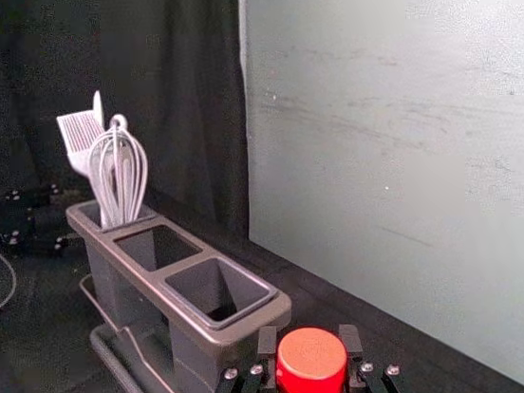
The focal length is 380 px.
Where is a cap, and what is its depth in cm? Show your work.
Location: (311, 366)
Edges: (275, 371), (346, 371)
Span in pixels = 346 - 275 = 71 px
Real span ≈ 2.6 cm
Depth = focal length * real span / span in pixels = 380 * 2.6 / 71 = 13.9 cm
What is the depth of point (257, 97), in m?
0.94
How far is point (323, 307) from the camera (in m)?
0.47
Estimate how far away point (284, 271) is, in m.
0.54
